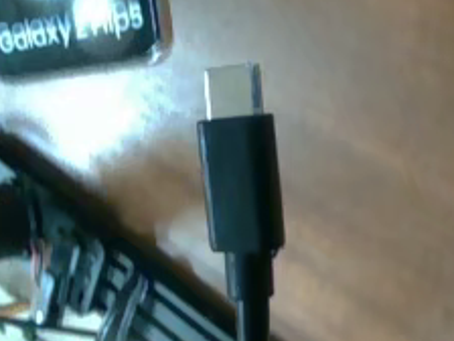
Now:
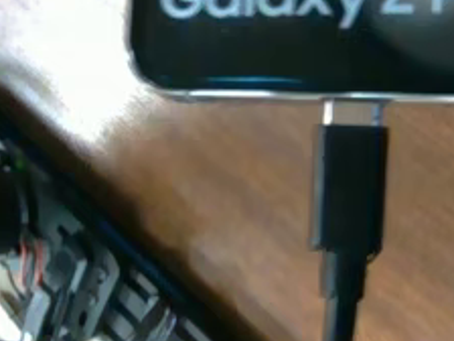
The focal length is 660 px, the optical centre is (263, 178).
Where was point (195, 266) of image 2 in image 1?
[160, 245]
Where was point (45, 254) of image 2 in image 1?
[49, 250]
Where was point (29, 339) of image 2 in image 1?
[40, 317]
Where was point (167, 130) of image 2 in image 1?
[132, 145]
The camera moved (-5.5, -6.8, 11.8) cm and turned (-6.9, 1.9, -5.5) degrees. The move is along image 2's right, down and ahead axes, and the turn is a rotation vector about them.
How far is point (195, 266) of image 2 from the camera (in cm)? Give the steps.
Match in image 1: (160, 245)
Lens distortion: small
Without the rotation = (160, 245) rotated by (6.9, -1.9, 5.5) degrees = (136, 154)
Parallax in y = 154 - 266 = -112 px
Pixels from centre = 154 - 178 = -24 px
Depth = (focal length * move down - pixels from centre * move ahead) / parallax = (660 * (-6.8) - (-24) * 11.8) / (-112) = (-4488 - (-283.2)) / (-112) = -4204.8 / (-112) = 37.5 cm
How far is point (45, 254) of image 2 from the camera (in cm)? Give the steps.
Match in image 1: (49, 250)
Lens distortion: small
Without the rotation = (49, 250) rotated by (6.9, -1.9, 5.5) degrees = (23, 149)
Parallax in y = 149 - 254 = -105 px
Pixels from centre = 149 - 178 = -29 px
Depth = (focal length * move down - pixels from centre * move ahead) / parallax = (660 * (-6.8) - (-29) * 11.8) / (-105) = (-4488 - (-342.2)) / (-105) = -4145.8 / (-105) = 39.5 cm
